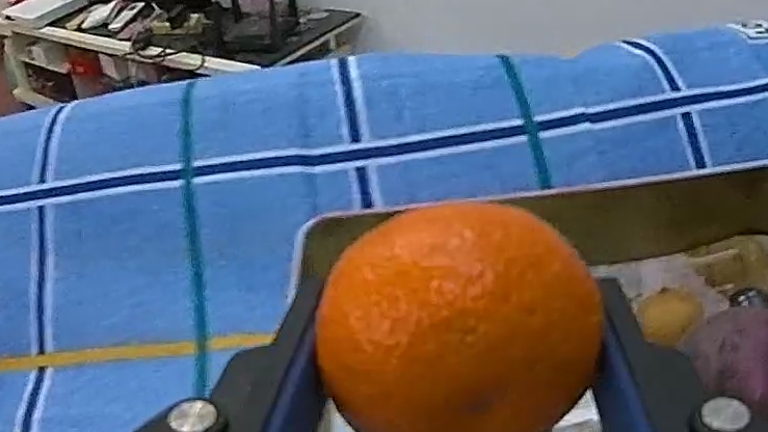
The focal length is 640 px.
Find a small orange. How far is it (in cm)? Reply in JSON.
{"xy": [462, 317], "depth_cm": 8.7}
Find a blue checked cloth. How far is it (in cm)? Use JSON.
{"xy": [47, 242], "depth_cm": 24.8}
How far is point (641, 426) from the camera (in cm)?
7.4
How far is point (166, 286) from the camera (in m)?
0.248
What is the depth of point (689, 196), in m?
0.250
